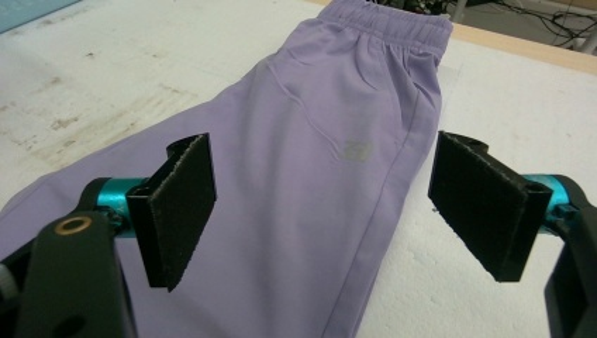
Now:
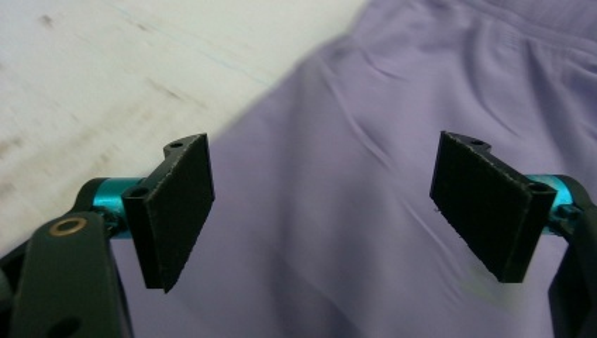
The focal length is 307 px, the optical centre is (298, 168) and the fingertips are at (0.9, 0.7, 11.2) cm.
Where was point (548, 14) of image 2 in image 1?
[396, 30]
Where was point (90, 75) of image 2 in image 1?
[121, 83]
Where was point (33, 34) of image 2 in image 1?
[82, 63]
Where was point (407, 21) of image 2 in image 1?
[318, 38]
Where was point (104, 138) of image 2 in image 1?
[132, 115]
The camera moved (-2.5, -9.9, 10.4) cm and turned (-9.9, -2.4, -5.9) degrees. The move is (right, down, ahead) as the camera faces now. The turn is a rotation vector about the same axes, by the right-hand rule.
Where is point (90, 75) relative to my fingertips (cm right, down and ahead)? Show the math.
Same point in image 1: (121, 83)
Lens distortion: small
With the camera's turn undone = (121, 83) rotated by (9.9, 2.4, 5.9) degrees = (139, 7)
Shift in y = 7 - 75 = -68 px
Pixels from centre = 7 - 168 = -161 px
Depth = (focal length * move down - pixels from centre * move ahead) / shift = (307 * (-9.9) - (-161) * 10.4) / (-68) = (-3039.3 - (-1674.4)) / (-68) = -1364.9 / (-68) = 20.1 cm
Right of the camera = (x - centre x) * depth / focal length = (90 - 298) * 20.1 / 307 = -13.6 cm
Down from the camera = (y - centre y) * depth / focal length = (75 - 168) * 20.1 / 307 = -6.1 cm
From the fingertips = (right, down, depth) - fingertips = (-13.6, -6.1, 20.1) - (0.9, 0.7, 11.2) = (-14.5, -6.8, 8.9) cm
Would the fingertips close on that exact spot? no
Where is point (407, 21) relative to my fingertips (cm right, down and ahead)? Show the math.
Same point in image 1: (318, 38)
Lens distortion: small
With the camera's turn undone = (318, 38) rotated by (9.9, 2.4, 5.9) degrees = (351, -27)
Shift in x = 351 - 407 = -56 px
Pixels from centre = 351 - 298 = 53 px
Depth = (focal length * move right - pixels from centre * move ahead) / shift = (307 * (-2.5) - 53 * 10.4) / (-56) = (-767.5 - 551.2) / (-56) = -1318.7 / (-56) = 23.5 cm
Right of the camera ≈ 8.5 cm
Down from the camera ≈ -11.4 cm
From the fingertips = (right, down, depth) - fingertips = (8.5, -11.4, 23.5) - (0.9, 0.7, 11.2) = (7.6, -12.1, 12.3) cm
Would the fingertips close on that exact spot? no
